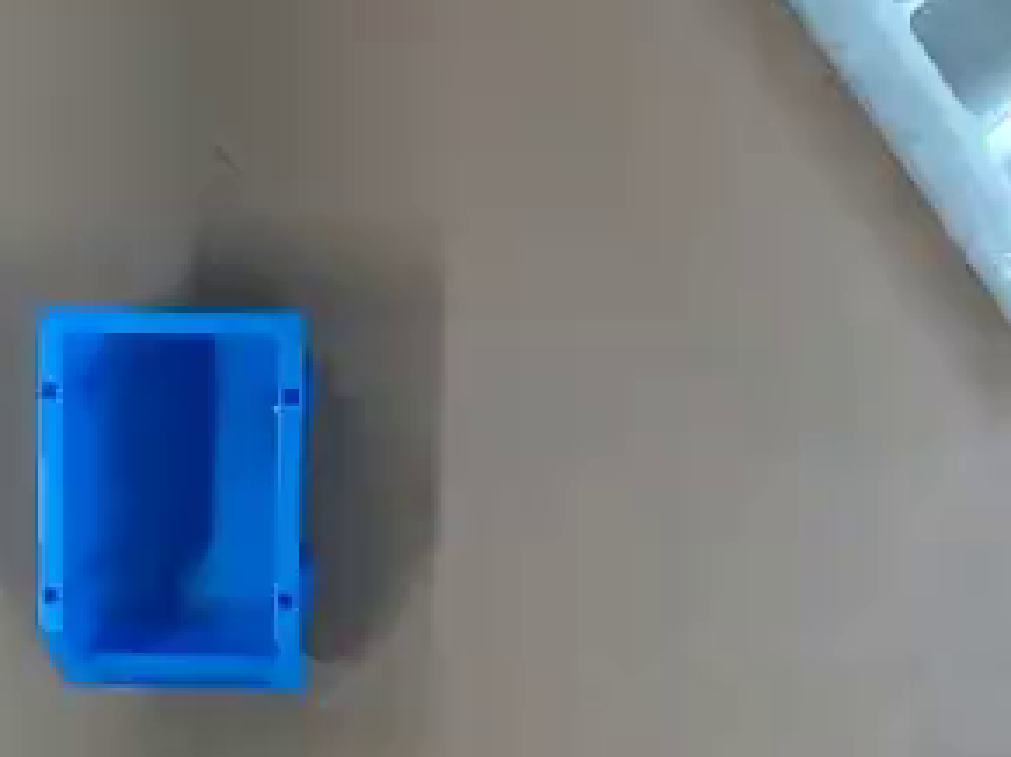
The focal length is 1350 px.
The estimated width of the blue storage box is 4.6 in.
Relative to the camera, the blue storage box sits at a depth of 25.6 in.
